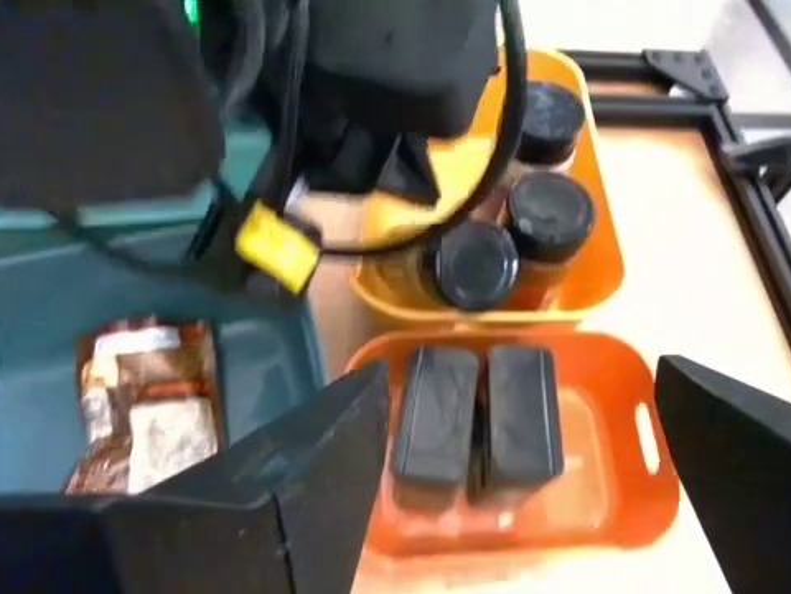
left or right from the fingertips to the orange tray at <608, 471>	Right
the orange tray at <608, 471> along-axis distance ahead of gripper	15.1 centimeters
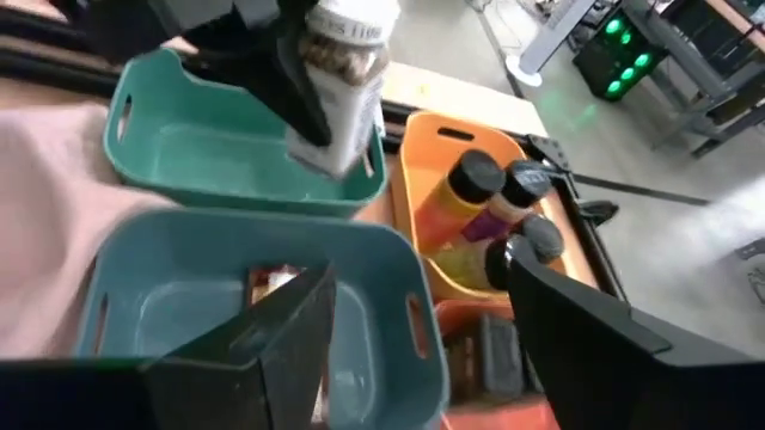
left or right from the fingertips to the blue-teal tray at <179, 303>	Left
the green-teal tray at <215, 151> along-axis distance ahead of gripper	28.0 centimeters
